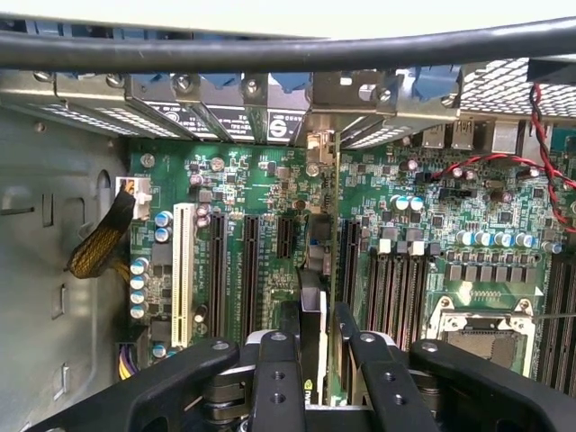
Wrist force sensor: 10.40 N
> What distance separates the spot at column 315, row 298 from the camera (mm)? Reply in plain English.
The depth is 147 mm.
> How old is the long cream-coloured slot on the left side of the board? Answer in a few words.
Can't tell its age from a photo.
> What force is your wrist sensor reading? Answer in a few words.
10.40 N
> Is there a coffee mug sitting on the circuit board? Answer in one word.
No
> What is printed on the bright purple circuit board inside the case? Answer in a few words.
The circuit board is green, not purple.
